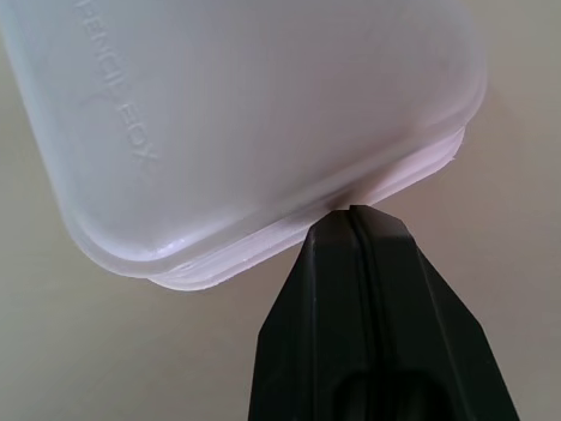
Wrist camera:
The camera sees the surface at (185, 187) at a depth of 8.3 cm.
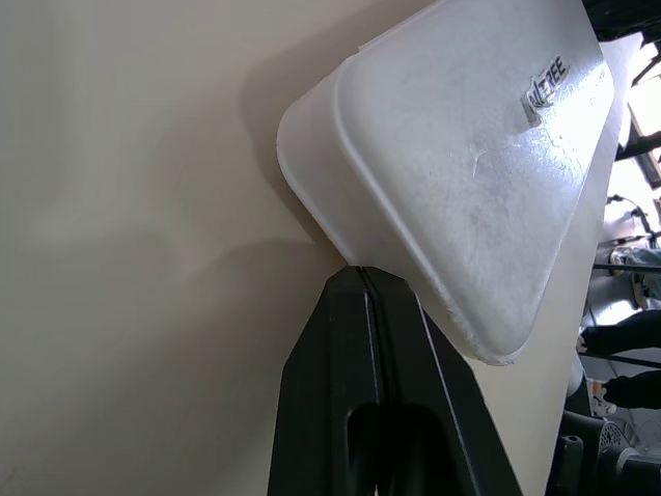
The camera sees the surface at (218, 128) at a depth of 9.3 cm.
